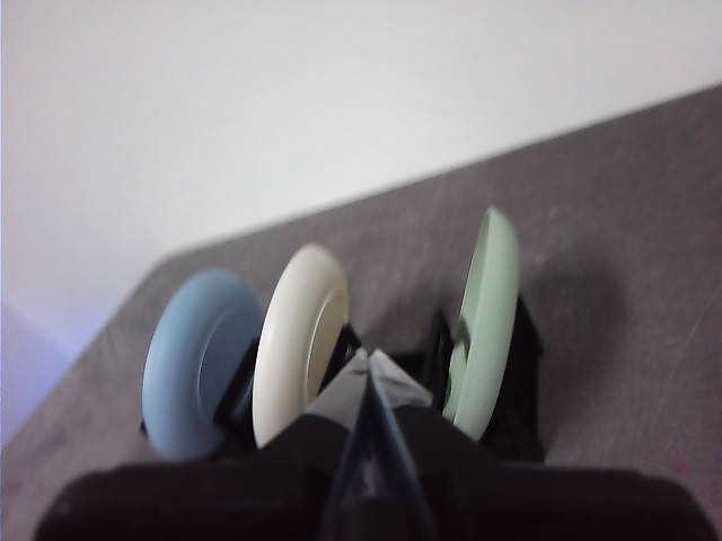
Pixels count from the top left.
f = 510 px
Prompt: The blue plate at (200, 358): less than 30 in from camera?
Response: Yes

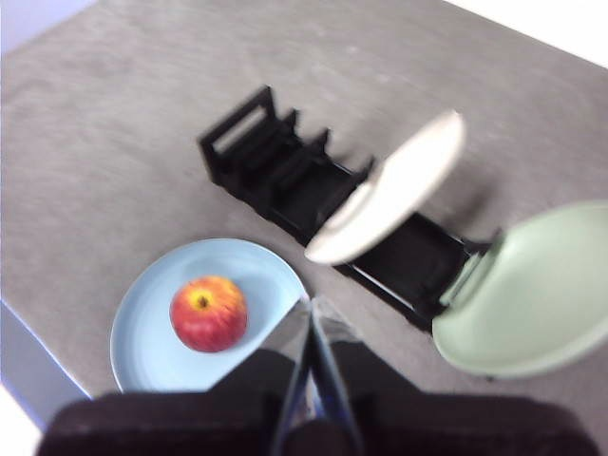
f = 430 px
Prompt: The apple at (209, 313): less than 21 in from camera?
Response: Yes

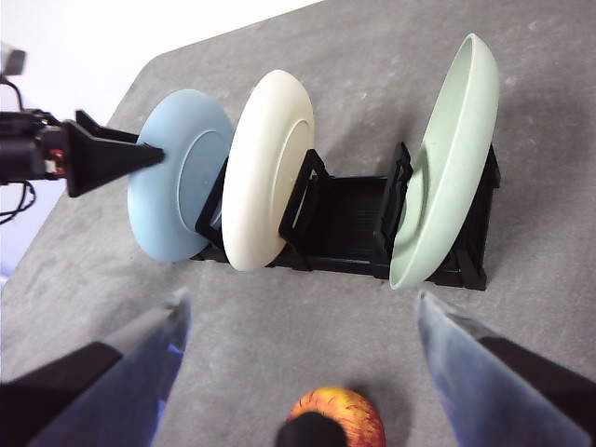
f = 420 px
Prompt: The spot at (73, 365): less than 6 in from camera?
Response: Yes

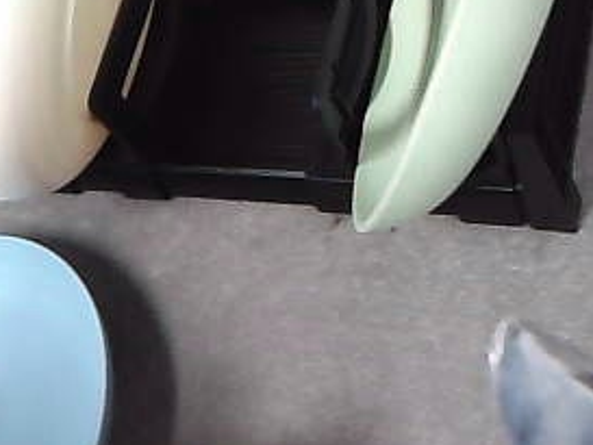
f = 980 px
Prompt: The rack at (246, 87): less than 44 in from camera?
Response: Yes

